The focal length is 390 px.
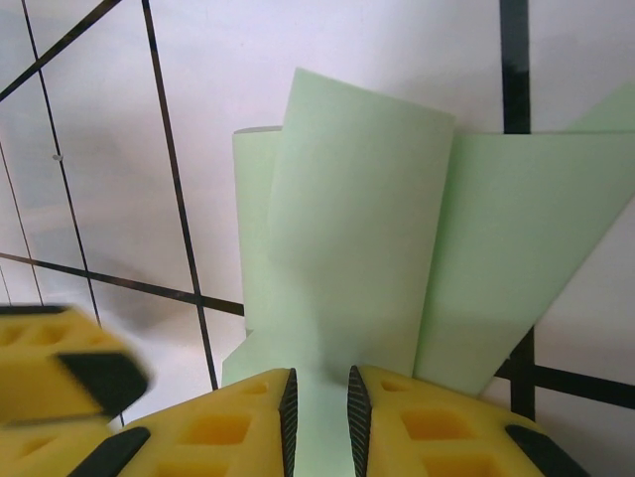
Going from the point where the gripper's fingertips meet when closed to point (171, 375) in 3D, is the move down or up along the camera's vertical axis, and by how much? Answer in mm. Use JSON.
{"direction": "down", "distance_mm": 20}

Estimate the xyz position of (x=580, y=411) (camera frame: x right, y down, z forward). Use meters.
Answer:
(0.043, 0.028, 0.064)

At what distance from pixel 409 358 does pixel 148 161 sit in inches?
4.20

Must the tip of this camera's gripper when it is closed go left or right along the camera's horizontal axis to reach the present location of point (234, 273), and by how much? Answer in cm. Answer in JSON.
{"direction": "left", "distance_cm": 2.7}

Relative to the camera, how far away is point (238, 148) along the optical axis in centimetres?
10.3

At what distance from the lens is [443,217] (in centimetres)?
7.1

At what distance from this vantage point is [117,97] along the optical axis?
138 mm

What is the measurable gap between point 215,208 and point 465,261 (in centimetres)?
7.3

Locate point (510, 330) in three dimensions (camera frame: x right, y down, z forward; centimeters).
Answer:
(3.4, 1.5, 6.8)

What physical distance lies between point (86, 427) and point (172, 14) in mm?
109

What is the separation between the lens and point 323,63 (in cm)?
8.0

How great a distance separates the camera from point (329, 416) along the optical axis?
10.2 cm

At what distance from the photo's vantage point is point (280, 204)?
0.307ft

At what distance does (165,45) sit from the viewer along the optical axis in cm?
11.3

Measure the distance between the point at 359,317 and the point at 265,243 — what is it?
0.108 ft

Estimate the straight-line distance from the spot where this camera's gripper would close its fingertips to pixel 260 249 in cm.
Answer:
3.9

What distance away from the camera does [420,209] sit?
0.072 m

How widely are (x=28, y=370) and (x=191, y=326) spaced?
0.048 meters

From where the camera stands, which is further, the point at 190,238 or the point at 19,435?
the point at 190,238

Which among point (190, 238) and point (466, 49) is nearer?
point (466, 49)

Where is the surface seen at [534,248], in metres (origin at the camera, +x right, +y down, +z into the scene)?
(0.035, 0.001, 0.063)

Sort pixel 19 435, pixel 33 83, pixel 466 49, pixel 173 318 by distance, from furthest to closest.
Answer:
pixel 33 83 → pixel 173 318 → pixel 19 435 → pixel 466 49

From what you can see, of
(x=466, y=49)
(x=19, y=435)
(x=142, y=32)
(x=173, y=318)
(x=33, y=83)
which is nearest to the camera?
(x=466, y=49)

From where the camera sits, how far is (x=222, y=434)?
7.1 centimetres

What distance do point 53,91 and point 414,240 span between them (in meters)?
0.183

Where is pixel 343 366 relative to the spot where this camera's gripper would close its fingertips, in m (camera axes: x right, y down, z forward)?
(0.004, -0.005, 0.001)
